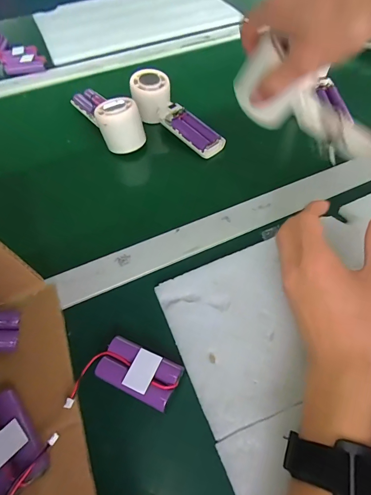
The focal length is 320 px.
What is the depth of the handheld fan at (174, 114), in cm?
45.5
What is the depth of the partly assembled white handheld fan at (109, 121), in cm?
45.5
